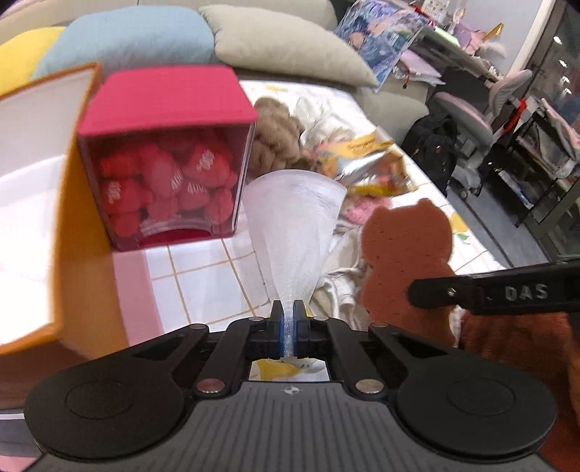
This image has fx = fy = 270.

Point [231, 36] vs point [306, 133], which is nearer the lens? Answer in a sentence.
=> Comparing point [231, 36] with point [306, 133], the nearer to the camera is point [306, 133].
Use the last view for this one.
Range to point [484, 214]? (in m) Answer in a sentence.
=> Point [484, 214] is at a depth of 1.31m.
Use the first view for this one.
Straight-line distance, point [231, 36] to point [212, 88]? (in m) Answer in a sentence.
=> A string stretched from point [231, 36] to point [212, 88] would measure 0.43m.
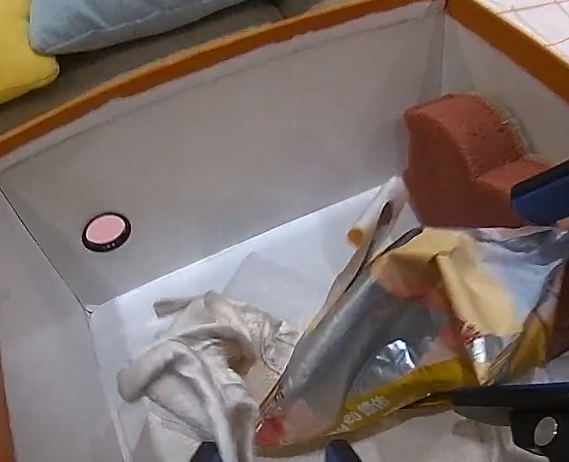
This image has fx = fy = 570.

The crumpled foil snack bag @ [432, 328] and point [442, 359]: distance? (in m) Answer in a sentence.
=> In the real scene, the crumpled foil snack bag @ [432, 328] and point [442, 359] are separated by 0.01m, point to point.
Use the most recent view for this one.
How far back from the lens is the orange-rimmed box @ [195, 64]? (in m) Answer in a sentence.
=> The depth at the orange-rimmed box @ [195, 64] is 0.22m.
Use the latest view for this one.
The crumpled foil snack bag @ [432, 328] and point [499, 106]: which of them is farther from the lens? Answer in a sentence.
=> Between the crumpled foil snack bag @ [432, 328] and point [499, 106], the object deeper in the scene is point [499, 106].
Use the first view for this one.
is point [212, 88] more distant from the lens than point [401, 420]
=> Yes.
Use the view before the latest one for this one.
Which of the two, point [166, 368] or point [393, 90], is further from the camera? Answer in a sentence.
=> Depth comparison of point [166, 368] and point [393, 90]: the farther is point [393, 90].
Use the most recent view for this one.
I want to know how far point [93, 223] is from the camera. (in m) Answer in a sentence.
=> The range from the camera to point [93, 223] is 0.25m.
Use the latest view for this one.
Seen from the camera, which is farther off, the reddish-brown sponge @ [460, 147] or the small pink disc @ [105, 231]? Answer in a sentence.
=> Between the small pink disc @ [105, 231] and the reddish-brown sponge @ [460, 147], the one that lies farther from the camera is the small pink disc.
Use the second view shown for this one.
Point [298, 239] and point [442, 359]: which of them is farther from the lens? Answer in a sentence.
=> As for point [298, 239] and point [442, 359], the farther away is point [298, 239].
